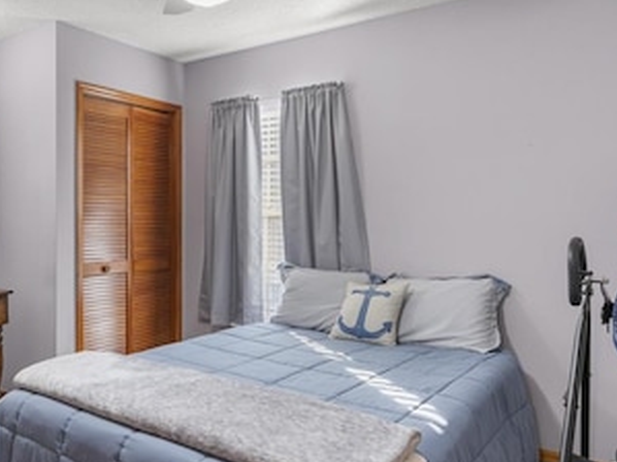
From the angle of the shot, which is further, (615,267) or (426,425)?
(615,267)

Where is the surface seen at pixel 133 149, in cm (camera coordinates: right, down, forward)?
(-136, -63, 428)

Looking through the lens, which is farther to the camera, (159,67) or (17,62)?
(159,67)

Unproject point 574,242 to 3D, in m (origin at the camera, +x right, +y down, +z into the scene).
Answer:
(0.95, 0.04, 2.37)

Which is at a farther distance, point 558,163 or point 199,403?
point 558,163

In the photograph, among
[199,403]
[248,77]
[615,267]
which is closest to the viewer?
[199,403]

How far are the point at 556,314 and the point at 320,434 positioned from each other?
6.57 ft

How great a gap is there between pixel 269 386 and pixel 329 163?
6.20 feet

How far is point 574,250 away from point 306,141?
6.73 ft

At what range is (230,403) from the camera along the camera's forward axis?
201cm

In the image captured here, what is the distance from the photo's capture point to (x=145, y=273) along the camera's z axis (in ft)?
14.5

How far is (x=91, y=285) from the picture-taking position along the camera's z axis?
12.9ft

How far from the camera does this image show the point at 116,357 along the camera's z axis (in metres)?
2.52

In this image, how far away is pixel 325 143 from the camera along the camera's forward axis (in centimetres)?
396

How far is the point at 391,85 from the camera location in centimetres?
383

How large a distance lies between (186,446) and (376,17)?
301 cm

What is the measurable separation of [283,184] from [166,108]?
126 centimetres

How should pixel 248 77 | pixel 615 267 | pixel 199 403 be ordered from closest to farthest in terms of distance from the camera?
pixel 199 403 → pixel 615 267 → pixel 248 77

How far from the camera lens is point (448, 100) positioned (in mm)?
3653

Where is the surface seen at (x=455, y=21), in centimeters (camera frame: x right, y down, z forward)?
(83, -124, 362)

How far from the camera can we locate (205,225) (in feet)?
15.0

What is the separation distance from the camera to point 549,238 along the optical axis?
338 centimetres

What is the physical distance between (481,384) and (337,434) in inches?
42.3
